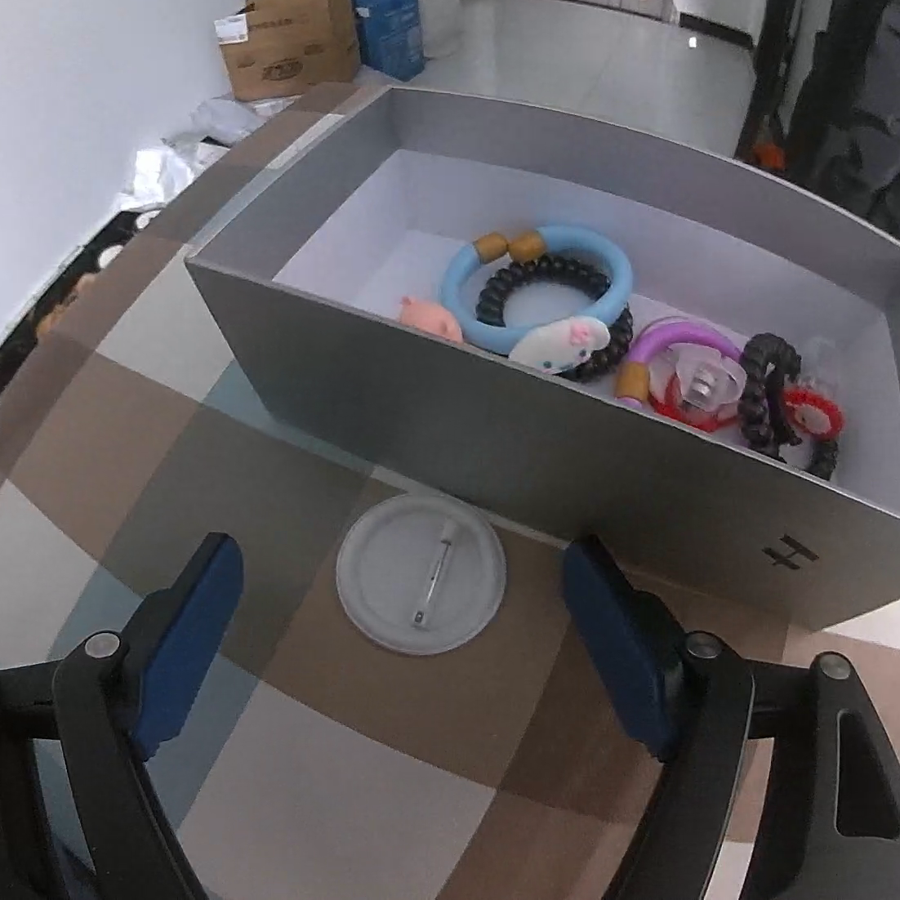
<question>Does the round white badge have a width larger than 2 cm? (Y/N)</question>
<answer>Y.</answer>
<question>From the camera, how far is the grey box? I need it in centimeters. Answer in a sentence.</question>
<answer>The camera is separated from the grey box by 9.3 cm.</answer>
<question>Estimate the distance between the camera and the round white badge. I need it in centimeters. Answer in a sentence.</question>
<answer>The depth of the round white badge is 11.9 cm.</answer>
